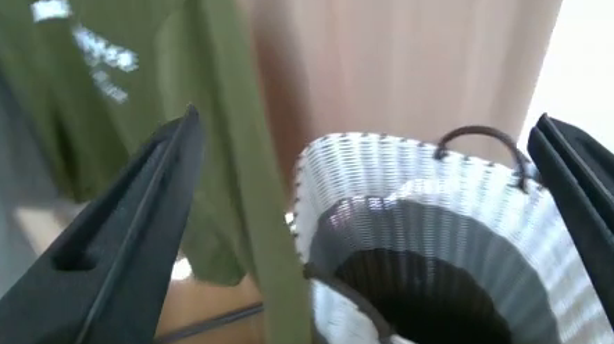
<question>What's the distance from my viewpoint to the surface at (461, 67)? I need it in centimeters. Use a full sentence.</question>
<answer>The distance between the lens and the surface at (461, 67) is 100.0 centimeters.</answer>
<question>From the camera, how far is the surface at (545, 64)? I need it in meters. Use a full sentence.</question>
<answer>From the lens, the surface at (545, 64) is about 0.992 meters away.</answer>
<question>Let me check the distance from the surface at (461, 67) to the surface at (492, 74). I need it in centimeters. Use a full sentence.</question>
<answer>The straight-line distance between the surface at (461, 67) and the surface at (492, 74) is 8.8 centimeters.</answer>
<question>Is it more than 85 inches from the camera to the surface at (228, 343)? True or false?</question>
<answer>False</answer>
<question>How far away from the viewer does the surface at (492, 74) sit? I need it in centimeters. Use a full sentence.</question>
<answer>Relative to the camera, the surface at (492, 74) sits at a depth of 102.7 centimeters.</answer>
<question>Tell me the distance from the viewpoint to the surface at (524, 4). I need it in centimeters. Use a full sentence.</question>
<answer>The surface at (524, 4) is at a depth of 89.6 centimeters.</answer>
